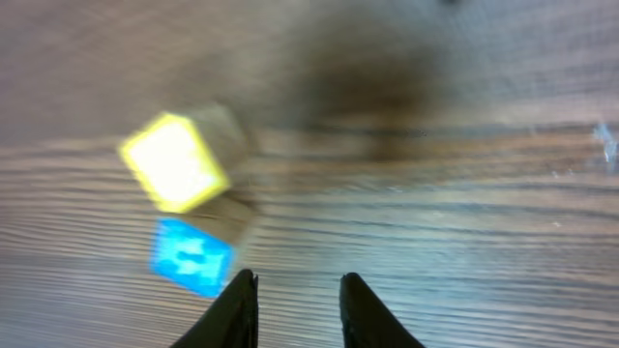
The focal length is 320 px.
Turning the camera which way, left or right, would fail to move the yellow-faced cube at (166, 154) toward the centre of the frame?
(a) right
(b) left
a
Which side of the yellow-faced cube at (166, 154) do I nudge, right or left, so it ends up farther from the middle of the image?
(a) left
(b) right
b
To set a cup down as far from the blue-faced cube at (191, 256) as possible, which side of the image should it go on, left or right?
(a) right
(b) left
a
